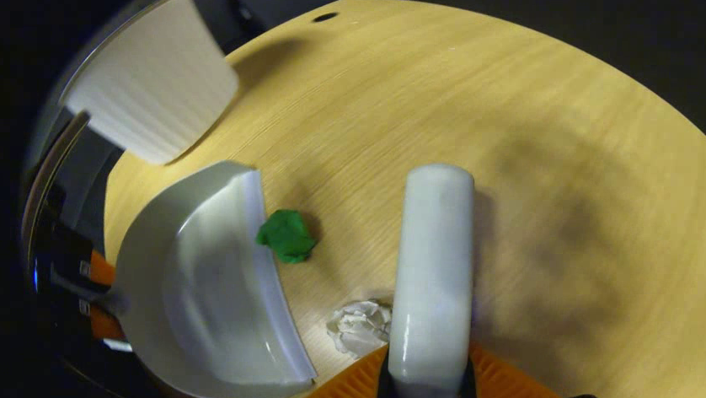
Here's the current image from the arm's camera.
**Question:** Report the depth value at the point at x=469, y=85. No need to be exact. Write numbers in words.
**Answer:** Two hundred nine millimetres

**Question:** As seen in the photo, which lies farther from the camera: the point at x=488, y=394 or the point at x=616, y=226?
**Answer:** The point at x=616, y=226

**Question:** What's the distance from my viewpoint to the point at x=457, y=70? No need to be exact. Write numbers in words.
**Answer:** Two hundred twenty-three millimetres

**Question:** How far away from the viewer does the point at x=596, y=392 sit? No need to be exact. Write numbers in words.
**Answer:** Seventy millimetres

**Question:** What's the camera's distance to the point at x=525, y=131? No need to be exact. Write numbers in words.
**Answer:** One hundred seventy millimetres

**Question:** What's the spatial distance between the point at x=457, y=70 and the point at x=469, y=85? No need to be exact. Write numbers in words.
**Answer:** Thirty millimetres

